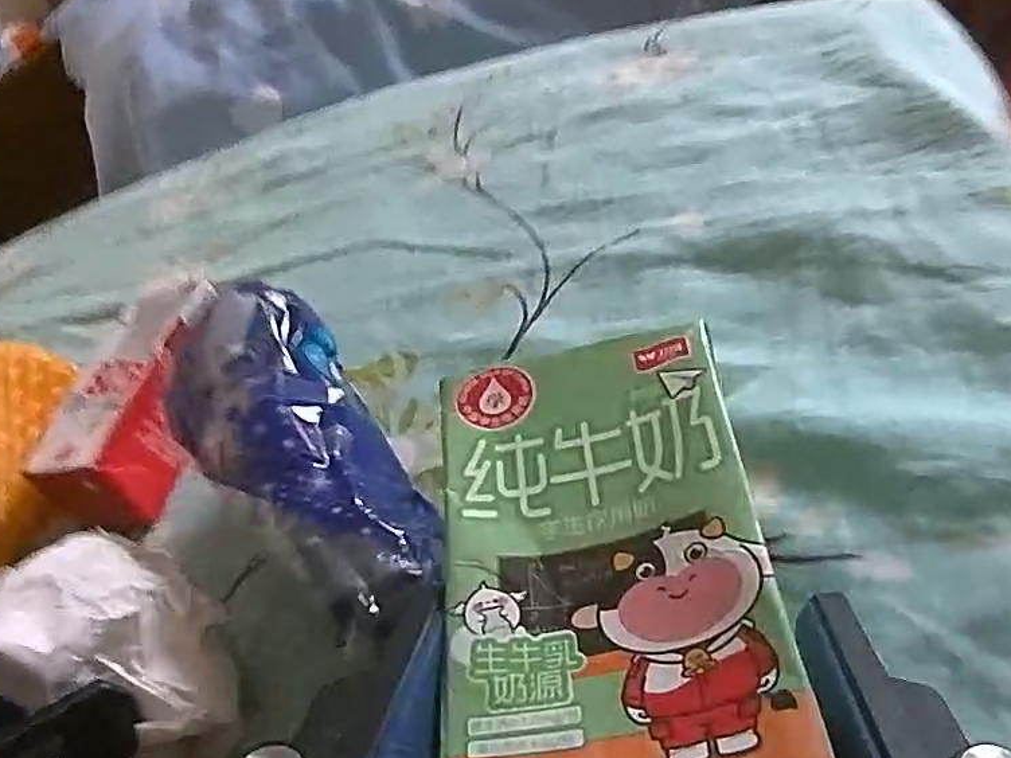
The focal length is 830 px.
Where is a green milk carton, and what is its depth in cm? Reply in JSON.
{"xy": [605, 519], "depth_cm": 11.7}
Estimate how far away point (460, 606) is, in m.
0.111
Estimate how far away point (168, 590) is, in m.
0.161
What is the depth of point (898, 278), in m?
0.203
